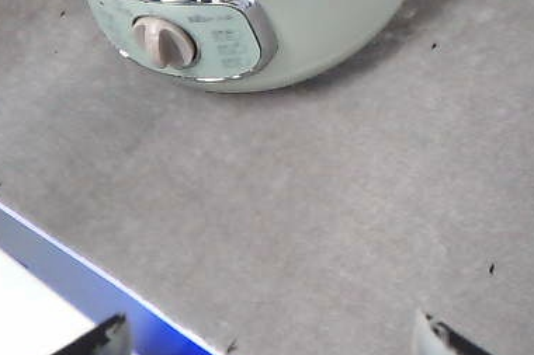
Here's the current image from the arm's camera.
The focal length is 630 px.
Q1. For the gripper to line up with the pot at (259, 13), what vertical move in the gripper frame is needed in meters? Return JSON. Positive means down.
A1. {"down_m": -0.046}

Q2. What is the projected distance from the fingertips to the pot at (259, 13) along the approach direction in meters? Return JSON.
A2. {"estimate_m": 0.251}

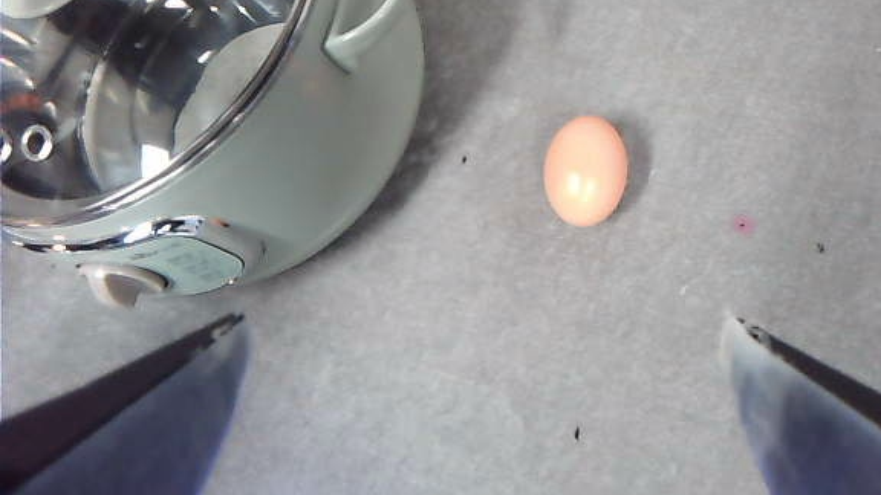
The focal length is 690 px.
Q3. What is the projected distance from the fingertips to the pot at (211, 90) along the approach direction in meters? Return JSON.
A3. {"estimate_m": 0.323}

